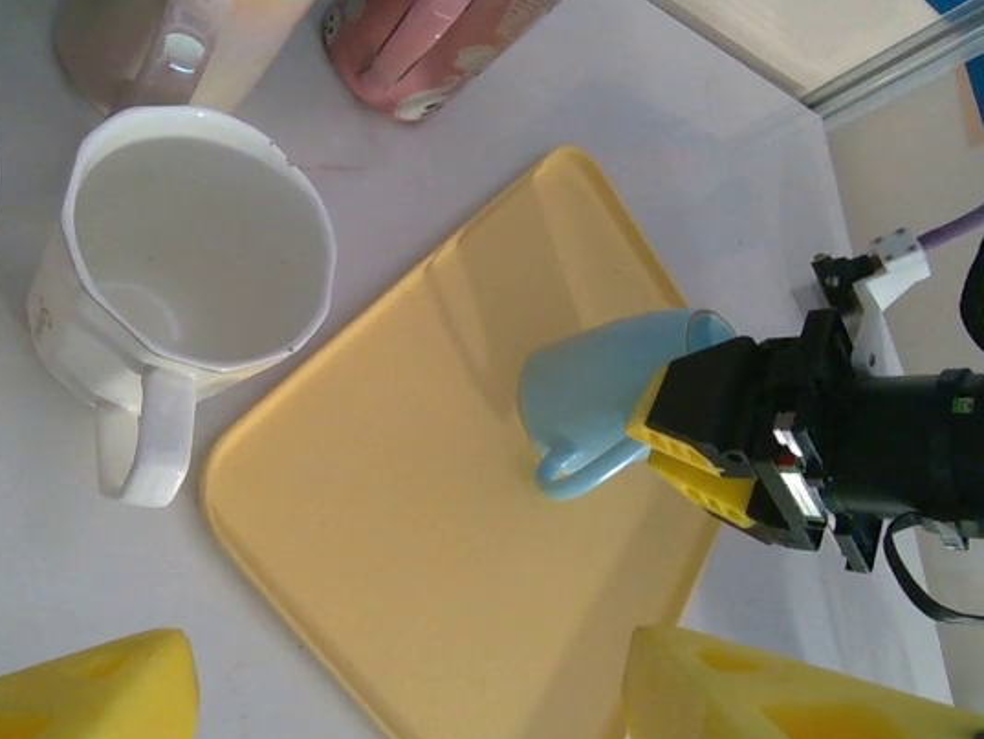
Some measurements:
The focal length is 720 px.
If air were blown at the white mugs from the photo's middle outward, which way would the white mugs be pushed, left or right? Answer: left
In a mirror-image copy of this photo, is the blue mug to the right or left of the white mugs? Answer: left
